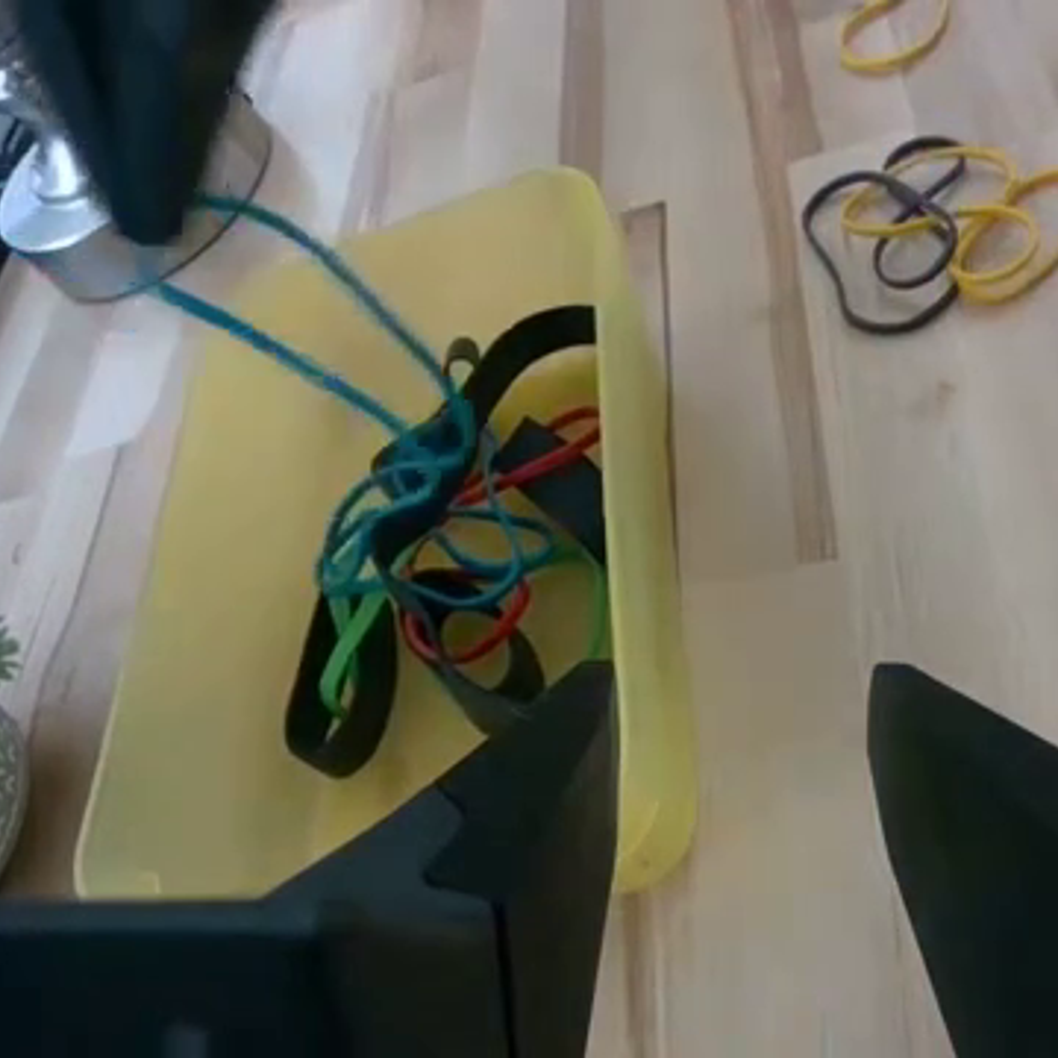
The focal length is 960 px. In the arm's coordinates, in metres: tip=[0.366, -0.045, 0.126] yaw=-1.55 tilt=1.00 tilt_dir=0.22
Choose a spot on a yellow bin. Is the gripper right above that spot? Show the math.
Yellow bin: at (213, 818)
Going straight down, the gripper lands at: (877, 939)
Gap right in the image ≈ -0.152 m
Gap up in the image ≈ 0.031 m
Image right, in the arm's axes = (cos(yaw), sin(yaw)) = (cos(-1.55), sin(-1.55)) = (0.021, -1.000)
Image up, in the arm's axes = (-sin(yaw), cos(yaw)) = (1.000, 0.021)
Move = gap right × image right + gap up × image up = -0.152 × (0.021, -1.000) + 0.031 × (1.000, 0.021) = (0.028, 0.153) m
New position = tip + move = (0.366, -0.045) + (0.028, 0.153) = (0.394, 0.108) m
Distance to move = √(0.028² + 0.153²) = 0.156 m
Lined up (within 0.02 m)? 0.156 ≥ 0.02, so no
